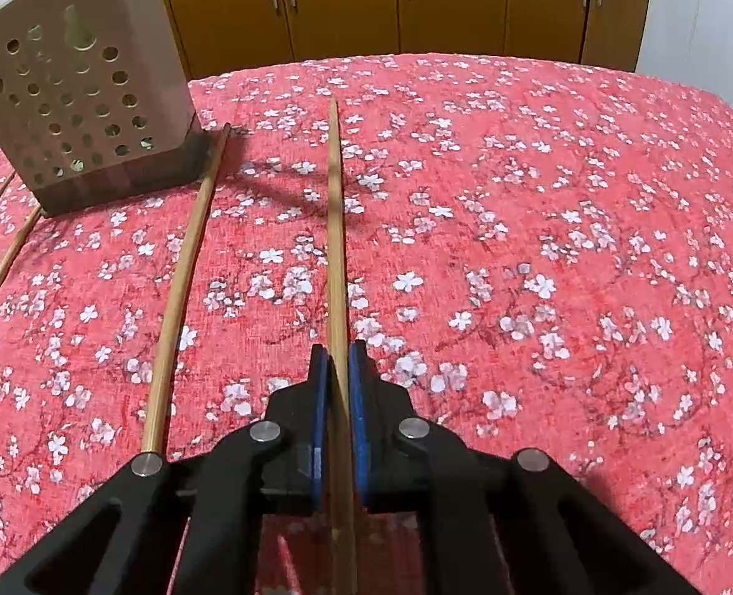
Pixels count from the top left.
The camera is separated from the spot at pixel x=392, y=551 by 0.097 metres.
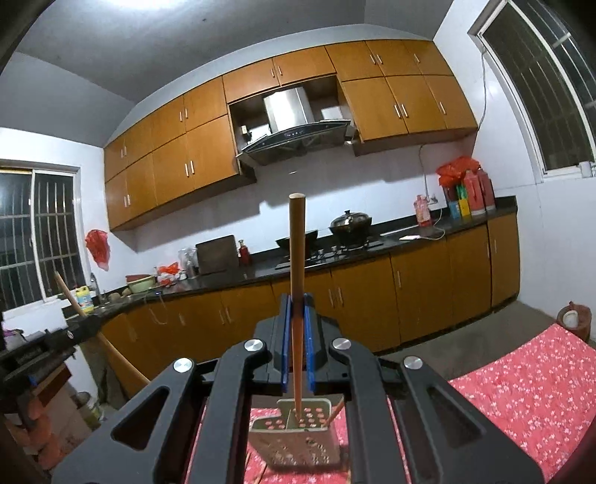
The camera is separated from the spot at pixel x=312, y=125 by 1.426 metres.
